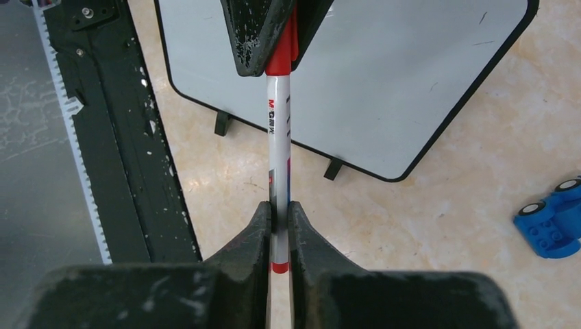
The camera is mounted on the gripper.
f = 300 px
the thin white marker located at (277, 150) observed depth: 12.9 centimeters
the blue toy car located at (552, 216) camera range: 31.7 centimeters
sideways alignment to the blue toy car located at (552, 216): right by 28.8 centimeters
